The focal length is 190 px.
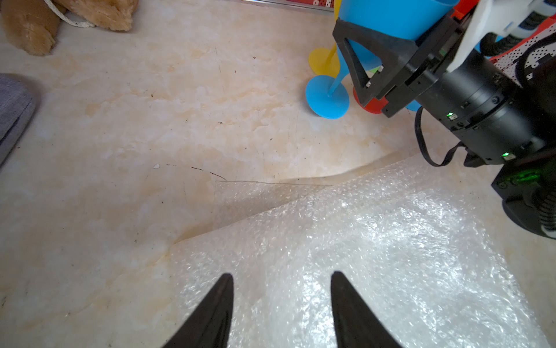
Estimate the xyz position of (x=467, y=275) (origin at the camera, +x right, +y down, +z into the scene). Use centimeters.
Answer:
(26.5, 13.8, 27.6)

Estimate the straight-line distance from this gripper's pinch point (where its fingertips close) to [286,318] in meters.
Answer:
0.154

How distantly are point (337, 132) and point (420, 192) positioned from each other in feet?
0.529

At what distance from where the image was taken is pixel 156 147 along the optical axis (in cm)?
25.4

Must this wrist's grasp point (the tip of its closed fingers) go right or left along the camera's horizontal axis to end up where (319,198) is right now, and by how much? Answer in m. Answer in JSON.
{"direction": "right", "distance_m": 0.053}

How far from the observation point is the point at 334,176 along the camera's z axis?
300 millimetres

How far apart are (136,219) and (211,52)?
0.870 ft

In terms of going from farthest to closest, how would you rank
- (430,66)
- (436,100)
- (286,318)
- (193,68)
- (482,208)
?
(482,208)
(193,68)
(286,318)
(436,100)
(430,66)

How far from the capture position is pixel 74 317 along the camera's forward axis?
0.603 feet

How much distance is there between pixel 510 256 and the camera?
1.059ft

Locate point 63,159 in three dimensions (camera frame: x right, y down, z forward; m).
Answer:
(-0.251, -0.013, 0.225)

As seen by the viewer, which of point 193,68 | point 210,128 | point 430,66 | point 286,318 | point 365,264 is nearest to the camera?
point 430,66

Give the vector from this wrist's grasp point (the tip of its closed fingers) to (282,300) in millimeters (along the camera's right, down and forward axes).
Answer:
(1, 83, 122)

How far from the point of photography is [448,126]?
197mm

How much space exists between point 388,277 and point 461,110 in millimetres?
198

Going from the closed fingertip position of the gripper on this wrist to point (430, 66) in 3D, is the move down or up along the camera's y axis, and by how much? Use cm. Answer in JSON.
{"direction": "up", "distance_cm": 13.1}

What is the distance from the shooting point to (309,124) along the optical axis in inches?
12.68

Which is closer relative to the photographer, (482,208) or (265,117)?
(265,117)

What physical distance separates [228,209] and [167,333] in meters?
0.128

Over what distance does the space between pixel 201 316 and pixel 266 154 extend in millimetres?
230

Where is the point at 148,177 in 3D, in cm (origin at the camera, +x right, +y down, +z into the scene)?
(-16.2, 0.6, 24.0)

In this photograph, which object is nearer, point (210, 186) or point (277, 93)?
point (210, 186)

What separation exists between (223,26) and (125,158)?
27.1 cm

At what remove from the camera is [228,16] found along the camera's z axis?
0.363 metres

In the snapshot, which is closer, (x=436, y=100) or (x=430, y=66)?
(x=430, y=66)

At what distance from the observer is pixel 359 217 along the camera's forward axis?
0.897 feet

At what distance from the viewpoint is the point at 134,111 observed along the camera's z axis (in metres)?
0.263
